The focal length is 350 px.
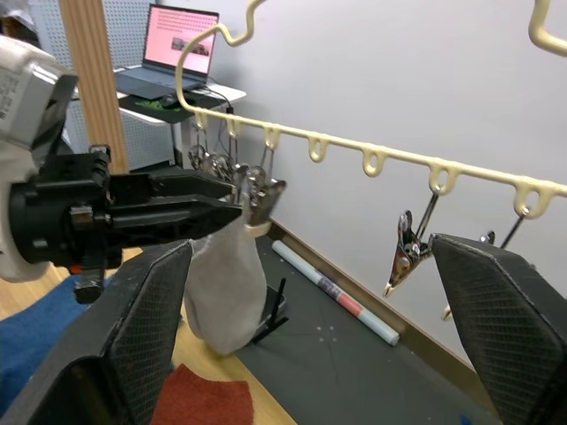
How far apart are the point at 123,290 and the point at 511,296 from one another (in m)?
0.079

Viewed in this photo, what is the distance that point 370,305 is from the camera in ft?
3.884

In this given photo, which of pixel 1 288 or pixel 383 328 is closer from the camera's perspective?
pixel 1 288

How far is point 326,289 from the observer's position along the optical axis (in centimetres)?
125.0

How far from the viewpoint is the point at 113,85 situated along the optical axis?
0.493 metres

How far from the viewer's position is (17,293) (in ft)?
1.355

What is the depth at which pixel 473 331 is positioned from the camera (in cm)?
8.3

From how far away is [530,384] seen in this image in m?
0.064

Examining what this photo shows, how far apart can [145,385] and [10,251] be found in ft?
0.438

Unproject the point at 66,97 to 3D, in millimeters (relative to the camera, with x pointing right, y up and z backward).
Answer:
(-105, 55, -165)

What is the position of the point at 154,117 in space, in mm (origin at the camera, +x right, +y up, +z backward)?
(-360, 260, -961)

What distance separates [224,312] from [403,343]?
3.136ft

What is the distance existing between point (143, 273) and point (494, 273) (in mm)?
77

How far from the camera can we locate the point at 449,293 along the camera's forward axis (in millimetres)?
97

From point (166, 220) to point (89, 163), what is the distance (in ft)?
0.162

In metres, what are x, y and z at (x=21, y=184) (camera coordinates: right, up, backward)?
(-0.121, 0.012, -0.158)

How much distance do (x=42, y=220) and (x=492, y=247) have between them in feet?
0.591

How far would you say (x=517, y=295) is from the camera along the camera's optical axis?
0.068 meters

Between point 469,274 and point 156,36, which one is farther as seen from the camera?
point 156,36

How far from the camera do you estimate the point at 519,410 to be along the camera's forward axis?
67mm

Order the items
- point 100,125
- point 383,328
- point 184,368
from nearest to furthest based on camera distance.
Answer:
point 184,368 → point 100,125 → point 383,328

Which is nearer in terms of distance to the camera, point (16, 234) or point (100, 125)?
point (16, 234)

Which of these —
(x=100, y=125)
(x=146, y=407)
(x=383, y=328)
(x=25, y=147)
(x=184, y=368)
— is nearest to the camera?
(x=146, y=407)
